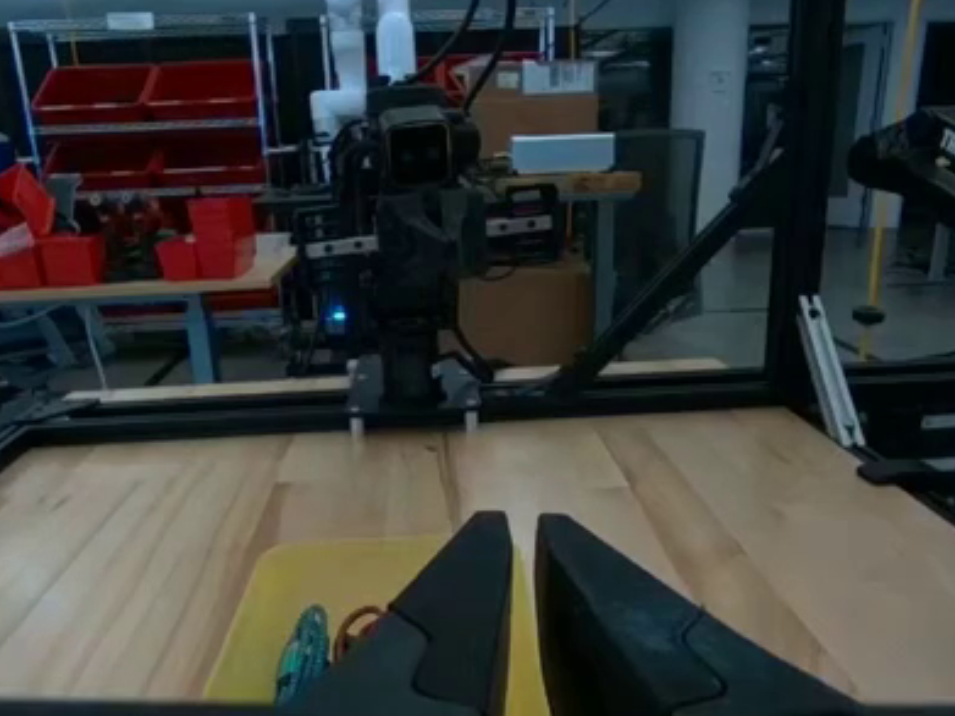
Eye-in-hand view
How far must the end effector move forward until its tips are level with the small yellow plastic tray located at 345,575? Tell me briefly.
Approx. 26.6 cm.

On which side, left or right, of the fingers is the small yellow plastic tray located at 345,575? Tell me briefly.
Left, no doubt.

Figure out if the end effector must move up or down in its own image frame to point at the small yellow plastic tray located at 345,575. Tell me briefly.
The answer is down.

